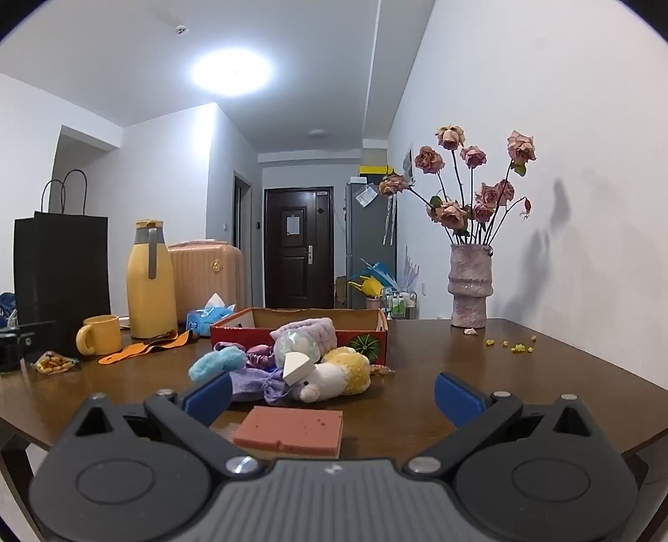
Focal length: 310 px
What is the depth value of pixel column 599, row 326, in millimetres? 500 mm, roughly.
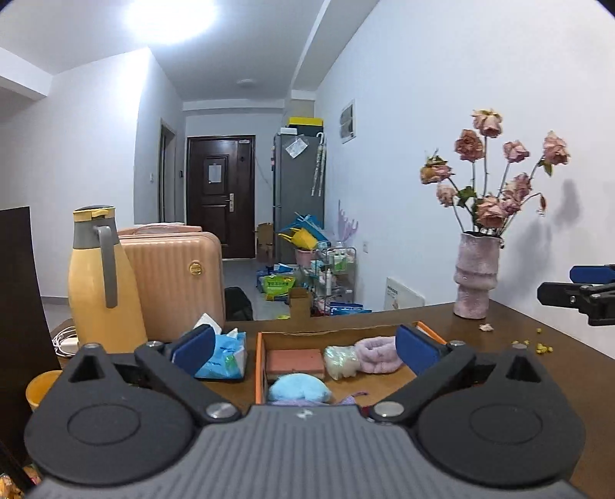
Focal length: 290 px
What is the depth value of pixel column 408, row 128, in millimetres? 1386 mm, roughly.
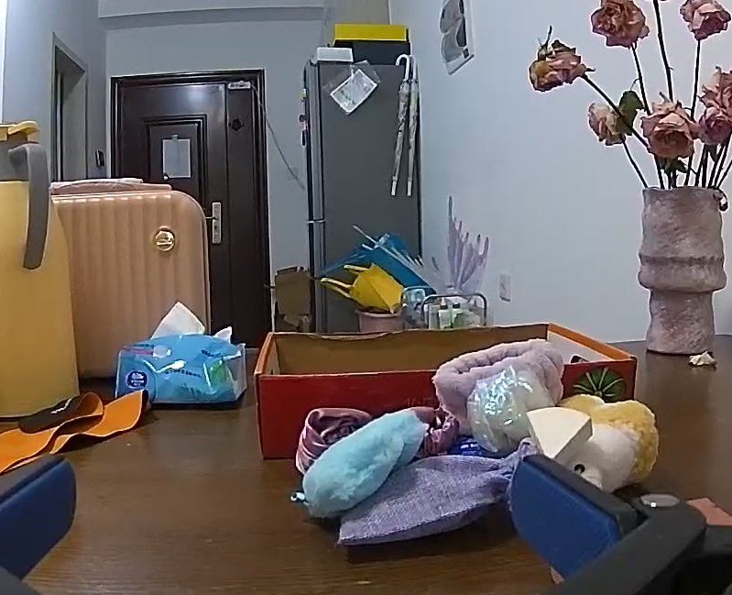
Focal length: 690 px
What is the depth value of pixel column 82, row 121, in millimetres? 4228 mm, roughly.
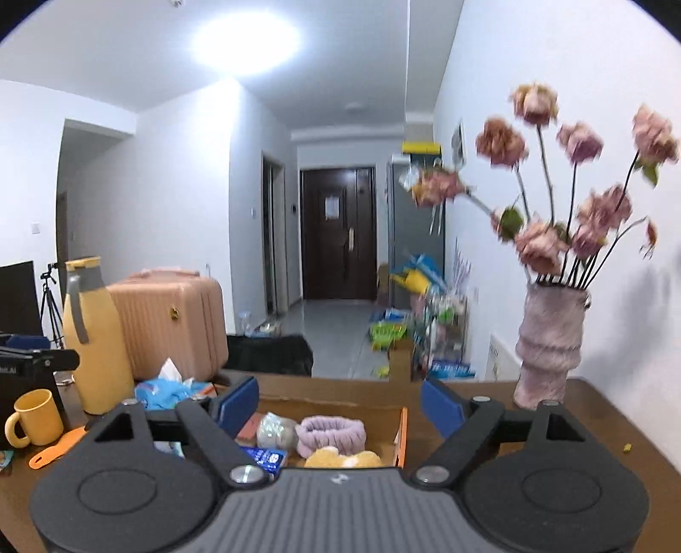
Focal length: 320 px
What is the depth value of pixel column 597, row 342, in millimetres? 568 mm, roughly.
